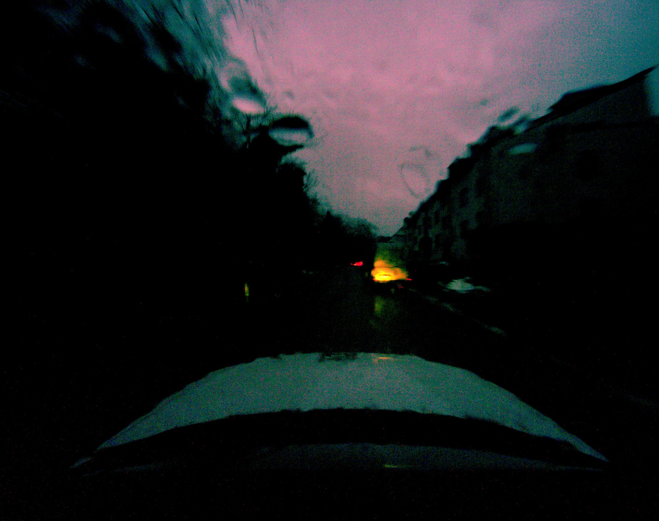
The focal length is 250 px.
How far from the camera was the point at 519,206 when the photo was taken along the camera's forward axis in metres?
16.6

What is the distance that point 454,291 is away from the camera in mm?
11851

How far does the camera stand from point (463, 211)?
21.5 m

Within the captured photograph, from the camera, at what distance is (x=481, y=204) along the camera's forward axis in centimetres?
1827

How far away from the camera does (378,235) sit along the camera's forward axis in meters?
13.0

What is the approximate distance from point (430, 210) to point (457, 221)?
364 inches

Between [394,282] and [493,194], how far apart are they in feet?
34.0

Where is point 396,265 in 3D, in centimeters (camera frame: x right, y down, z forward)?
(327, 35, 1291)

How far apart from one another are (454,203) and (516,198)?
23.0 feet

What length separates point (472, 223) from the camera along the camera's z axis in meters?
19.7

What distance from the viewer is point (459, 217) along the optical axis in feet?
73.7

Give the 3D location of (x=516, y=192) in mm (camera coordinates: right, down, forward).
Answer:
(12354, -4415, 16721)

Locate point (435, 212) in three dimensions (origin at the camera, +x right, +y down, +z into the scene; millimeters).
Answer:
(12495, -5691, 30454)

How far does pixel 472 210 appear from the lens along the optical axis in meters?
19.7

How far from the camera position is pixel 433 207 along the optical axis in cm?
3007
